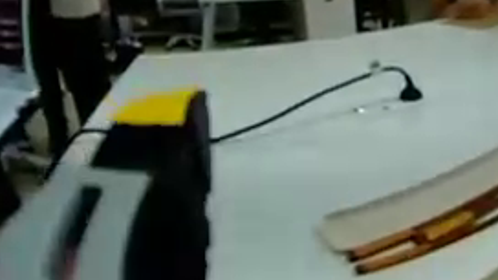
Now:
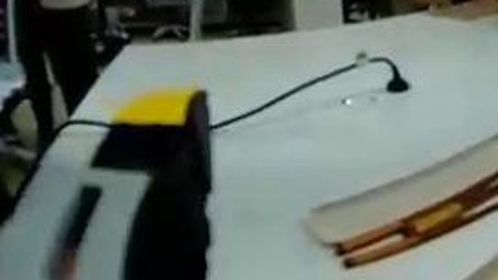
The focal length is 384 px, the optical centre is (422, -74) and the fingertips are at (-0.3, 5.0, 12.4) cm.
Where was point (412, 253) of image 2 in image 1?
[423, 260]
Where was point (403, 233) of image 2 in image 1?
[414, 240]
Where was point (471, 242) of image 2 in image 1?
[481, 249]
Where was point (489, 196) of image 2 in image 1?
out of view
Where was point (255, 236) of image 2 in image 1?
[267, 243]
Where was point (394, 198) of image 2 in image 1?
[406, 206]
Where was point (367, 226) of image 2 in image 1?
[378, 233]
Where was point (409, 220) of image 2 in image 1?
[420, 228]
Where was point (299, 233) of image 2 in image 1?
[312, 240]
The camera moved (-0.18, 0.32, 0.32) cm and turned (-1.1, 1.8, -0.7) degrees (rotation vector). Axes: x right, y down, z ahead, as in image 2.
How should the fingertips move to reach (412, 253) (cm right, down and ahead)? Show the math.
Same point in image 1: (423, 260)
Lens distortion: too large to triangulate
Depth ≈ 20.9 cm
Right of the camera ≈ -0.7 cm
Down from the camera ≈ 24.4 cm
Offset = (right, down, depth) - fingertips = (-0.7, 24.4, 20.9) - (-0.3, 5.0, 12.4) = (-0.4, 19.4, 8.5) cm
If I closed now, would that point be between the fingertips? no
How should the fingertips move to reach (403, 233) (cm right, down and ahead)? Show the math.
Same point in image 1: (414, 240)
Lens distortion: too large to triangulate
Depth ≈ 23.2 cm
Right of the camera ≈ -1.5 cm
Down from the camera ≈ 24.3 cm
Offset = (right, down, depth) - fingertips = (-1.5, 24.3, 23.2) - (-0.3, 5.0, 12.4) = (-1.2, 19.3, 10.8) cm
If I closed now, would that point be between the fingertips? no
